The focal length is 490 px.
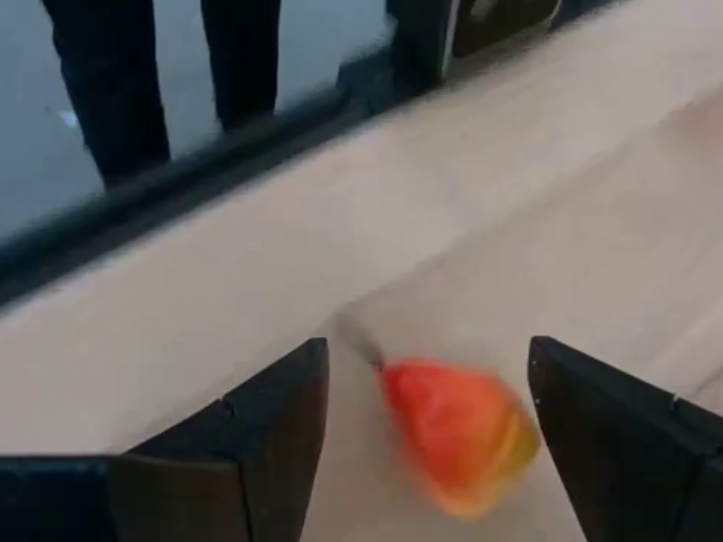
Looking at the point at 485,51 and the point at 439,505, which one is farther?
the point at 485,51

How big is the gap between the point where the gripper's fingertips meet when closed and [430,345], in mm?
19

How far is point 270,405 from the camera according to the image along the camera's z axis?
0.236ft

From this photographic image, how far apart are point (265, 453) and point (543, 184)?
11.4 centimetres

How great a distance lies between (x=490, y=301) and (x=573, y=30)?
0.10 meters

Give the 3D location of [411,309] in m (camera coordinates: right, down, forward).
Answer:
(0.014, 0.010, 0.130)

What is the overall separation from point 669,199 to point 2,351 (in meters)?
0.19

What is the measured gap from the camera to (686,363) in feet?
0.41

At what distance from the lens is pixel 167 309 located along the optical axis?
12.9 cm

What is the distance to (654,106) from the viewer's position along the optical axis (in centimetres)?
15.4

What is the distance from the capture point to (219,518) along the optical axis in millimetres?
53

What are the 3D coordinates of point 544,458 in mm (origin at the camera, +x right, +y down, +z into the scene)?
(45, 46, 117)

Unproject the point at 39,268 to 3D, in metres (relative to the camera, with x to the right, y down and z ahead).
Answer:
(-0.086, -0.001, 0.133)

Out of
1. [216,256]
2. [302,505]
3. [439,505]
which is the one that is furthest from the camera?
[216,256]

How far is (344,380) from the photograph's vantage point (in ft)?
0.41

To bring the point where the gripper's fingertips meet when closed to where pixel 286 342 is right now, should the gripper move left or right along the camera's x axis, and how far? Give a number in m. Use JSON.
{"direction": "left", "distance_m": 0.034}

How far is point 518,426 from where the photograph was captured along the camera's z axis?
9.7 centimetres

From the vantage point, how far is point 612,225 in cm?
13.9

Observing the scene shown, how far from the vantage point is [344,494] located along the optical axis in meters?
0.11

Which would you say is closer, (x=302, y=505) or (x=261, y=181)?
(x=302, y=505)

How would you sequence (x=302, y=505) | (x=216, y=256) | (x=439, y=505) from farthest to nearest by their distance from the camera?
(x=216, y=256) > (x=439, y=505) > (x=302, y=505)

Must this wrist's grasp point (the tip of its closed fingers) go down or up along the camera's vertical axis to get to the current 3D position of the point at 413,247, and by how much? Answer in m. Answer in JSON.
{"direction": "up", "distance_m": 0.026}

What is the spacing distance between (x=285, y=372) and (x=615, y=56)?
15.4 centimetres

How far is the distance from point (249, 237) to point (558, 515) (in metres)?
0.11

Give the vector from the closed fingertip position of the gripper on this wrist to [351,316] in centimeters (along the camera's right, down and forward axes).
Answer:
(-1.7, -0.7, 2.1)

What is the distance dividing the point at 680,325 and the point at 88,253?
16.3cm

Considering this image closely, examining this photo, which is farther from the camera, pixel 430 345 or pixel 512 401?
pixel 430 345
